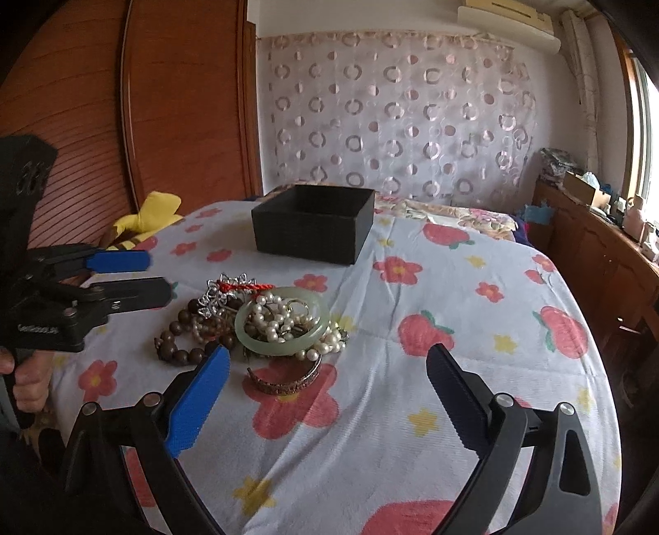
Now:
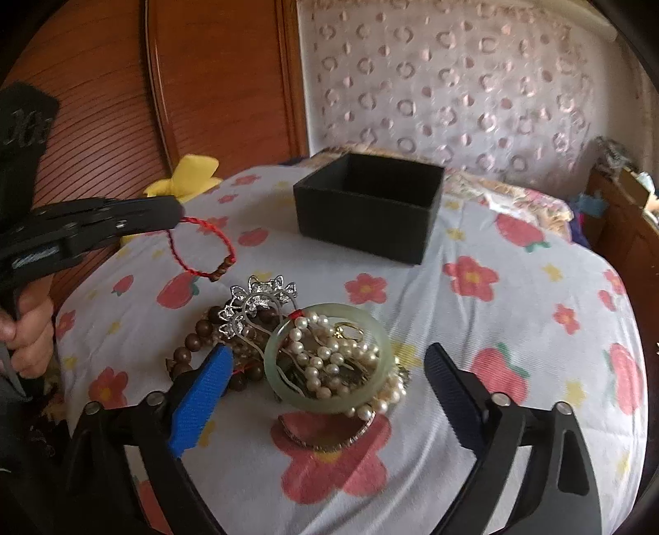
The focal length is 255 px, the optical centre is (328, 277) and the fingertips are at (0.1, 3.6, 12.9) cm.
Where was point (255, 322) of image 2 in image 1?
[226, 306]
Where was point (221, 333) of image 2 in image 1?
[200, 315]
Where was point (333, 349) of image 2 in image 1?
[286, 316]
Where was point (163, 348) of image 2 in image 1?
[149, 337]
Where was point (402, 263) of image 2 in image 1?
[339, 264]
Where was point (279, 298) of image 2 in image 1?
[243, 290]
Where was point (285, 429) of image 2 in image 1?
[253, 378]
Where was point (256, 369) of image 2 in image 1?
[229, 339]
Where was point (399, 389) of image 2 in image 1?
[337, 337]
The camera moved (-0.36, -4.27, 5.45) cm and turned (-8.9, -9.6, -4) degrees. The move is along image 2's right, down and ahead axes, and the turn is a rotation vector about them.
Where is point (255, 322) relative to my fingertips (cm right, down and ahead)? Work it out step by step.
Match in image 1: (226, 306)
Lens distortion: small
Without the rotation = (226, 306) rotated by (8.9, 9.6, 4) degrees = (273, 260)
Disparity in y = 260 - 322 = -62 px
Pixels from centre = 260 - 277 = -17 px
Depth = (focal length * move down - pixels from centre * move ahead) / disparity = (255 * (-4.27) - (-17) * 5.45) / (-62) = (-1088.85 - (-92.65)) / (-62) = -996.2 / (-62) = 16.1 cm
Right of the camera: about -4.8 cm
Down from the camera: about 3.0 cm
Offset = (right, down, depth) - fingertips = (-4.8, 3.0, 16.1) - (0.1, 3.6, 12.9) = (-4.9, -0.6, 3.2) cm
Between the fingers? no
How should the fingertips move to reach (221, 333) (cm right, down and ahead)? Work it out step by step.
Match in image 1: (200, 315)
Lens distortion: noticeable, but triangulation still works here
Without the rotation = (200, 315) rotated by (8.9, 9.6, 4) degrees = (250, 267)
Disparity in y = 267 - 333 = -66 px
Pixels from centre = 267 - 277 = -10 px
Depth = (focal length * move down - pixels from centre * move ahead) / disparity = (255 * (-4.27) - (-10) * 5.45) / (-66) = (-1088.85 - (-54.5)) / (-66) = -1034.35 / (-66) = 15.7 cm
Right of the camera: about -7.2 cm
Down from the camera: about 3.8 cm
Offset = (right, down, depth) - fingertips = (-7.2, 3.8, 15.7) - (0.1, 3.6, 12.9) = (-7.3, 0.2, 2.8) cm
Between the fingers? no
